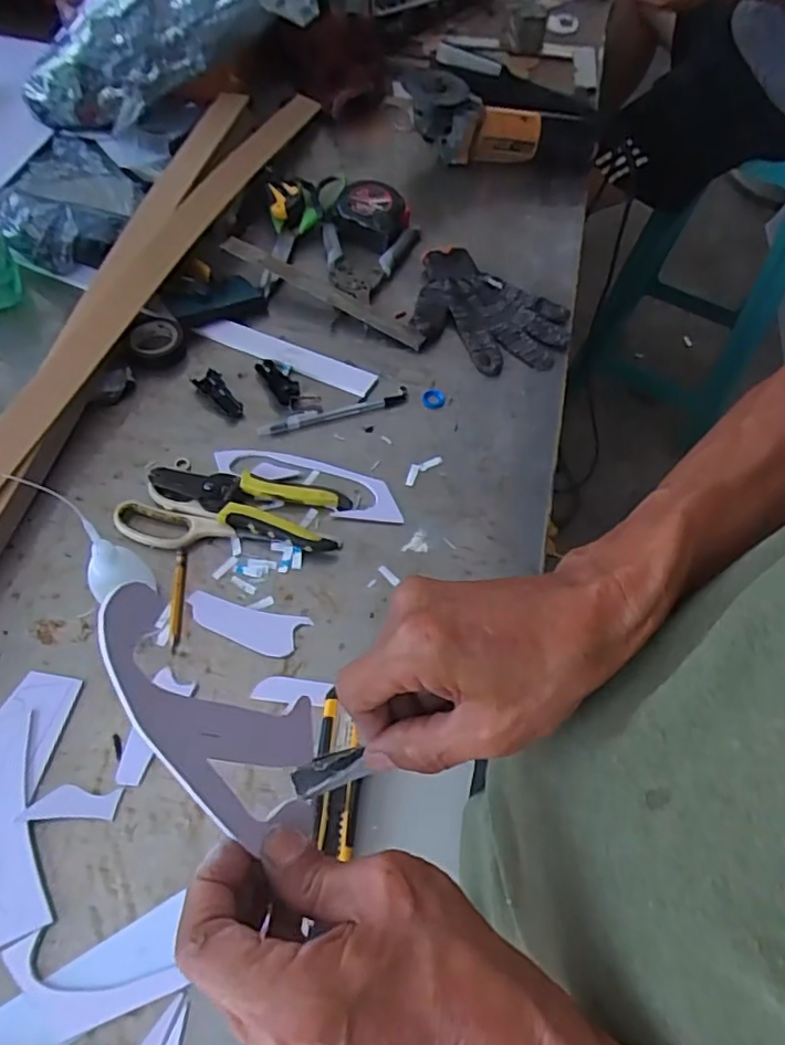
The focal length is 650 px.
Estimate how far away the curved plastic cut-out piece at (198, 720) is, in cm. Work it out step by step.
Edge pixels: (101, 604), (310, 829)
Physical size across the view ≈ 12.5 cm
Apparent size = sqrt((310 - 101)^2 + (829 - 604)^2) = 307 px
Depth = focal length * physical size / apparent size = 650 * 12.5 / 307 = 26.5 cm
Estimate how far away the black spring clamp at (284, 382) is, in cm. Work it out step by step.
Edge pixels: (258, 361), (314, 410)
Physical size across the view ≈ 7.5 cm
Apparent size = sqrt((314 - 258)^2 + (410 - 361)^2) = 74 px
Depth = focal length * physical size / apparent size = 650 * 7.5 / 74 = 65.9 cm
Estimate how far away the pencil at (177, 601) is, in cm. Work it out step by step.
Edge pixels: (181, 550), (173, 653)
Physical size across the view ≈ 8.4 cm
Apparent size = sqrt((181 - 173)^2 + (653 - 550)^2) = 103 px
Depth = focal length * physical size / apparent size = 650 * 8.4 / 103 = 53.0 cm
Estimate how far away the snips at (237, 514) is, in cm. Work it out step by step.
Edge pixels: (150, 493), (335, 540)
Physical size across the view ≈ 16.7 cm
Apparent size = sqrt((335 - 150)^2 + (540 - 493)^2) = 191 px
Depth = focal length * physical size / apparent size = 650 * 16.7 / 191 = 56.8 cm
